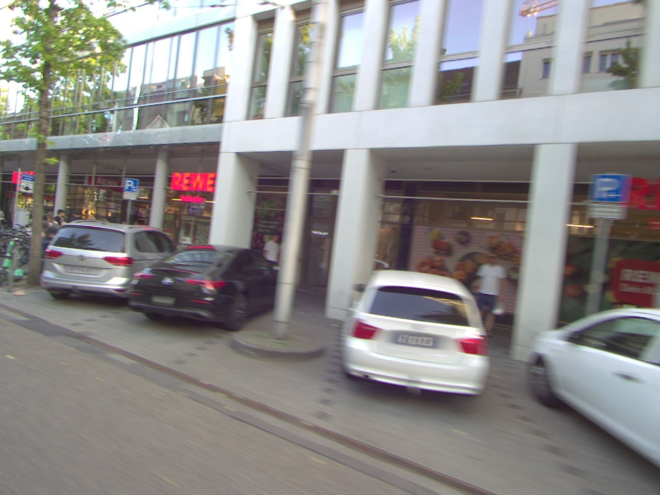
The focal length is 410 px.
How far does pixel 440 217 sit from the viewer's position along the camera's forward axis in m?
14.6

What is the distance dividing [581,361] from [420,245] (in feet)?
25.6

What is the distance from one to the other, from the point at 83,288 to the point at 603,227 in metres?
11.5

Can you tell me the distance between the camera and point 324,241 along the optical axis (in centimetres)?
1527

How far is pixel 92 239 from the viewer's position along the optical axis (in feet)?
25.7

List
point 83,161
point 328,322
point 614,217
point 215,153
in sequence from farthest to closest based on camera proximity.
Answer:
point 83,161 > point 215,153 > point 328,322 > point 614,217

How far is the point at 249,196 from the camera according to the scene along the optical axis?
38.9 feet

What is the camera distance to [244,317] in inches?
296

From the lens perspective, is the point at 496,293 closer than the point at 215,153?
Yes

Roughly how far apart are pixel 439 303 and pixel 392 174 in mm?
6371

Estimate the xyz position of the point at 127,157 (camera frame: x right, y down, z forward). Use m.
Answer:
(-7.62, -3.24, 15.39)

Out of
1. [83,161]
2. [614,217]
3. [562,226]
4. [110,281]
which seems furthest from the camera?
[83,161]

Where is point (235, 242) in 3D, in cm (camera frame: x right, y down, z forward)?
(-267, -12, 1155)

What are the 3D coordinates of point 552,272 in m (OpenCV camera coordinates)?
(3.90, 0.42, 7.11)

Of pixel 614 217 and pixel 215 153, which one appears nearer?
pixel 614 217

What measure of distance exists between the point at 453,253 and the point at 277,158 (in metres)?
5.58

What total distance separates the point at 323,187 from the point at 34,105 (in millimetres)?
8126

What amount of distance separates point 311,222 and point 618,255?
29.0 ft

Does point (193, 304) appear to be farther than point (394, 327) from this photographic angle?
Yes

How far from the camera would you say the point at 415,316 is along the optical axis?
4621mm

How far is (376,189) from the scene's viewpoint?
31.7 ft

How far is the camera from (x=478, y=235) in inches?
446

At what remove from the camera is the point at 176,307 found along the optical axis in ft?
21.0
